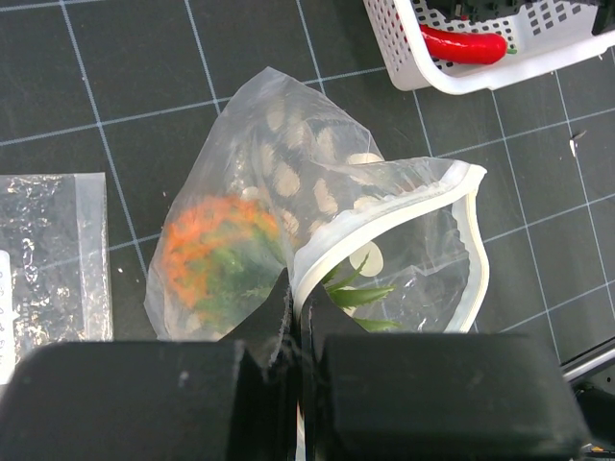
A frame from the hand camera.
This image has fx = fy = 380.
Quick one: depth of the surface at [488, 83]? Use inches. The depth is 12.4 in.
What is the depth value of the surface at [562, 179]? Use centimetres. I'd say 46.8 cm.
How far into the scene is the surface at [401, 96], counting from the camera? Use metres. Roughly 0.409 m.
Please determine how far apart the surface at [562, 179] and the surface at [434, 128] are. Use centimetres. About 19.1 cm, straight-line.
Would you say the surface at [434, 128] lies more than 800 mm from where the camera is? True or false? false
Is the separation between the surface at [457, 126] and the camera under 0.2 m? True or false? false
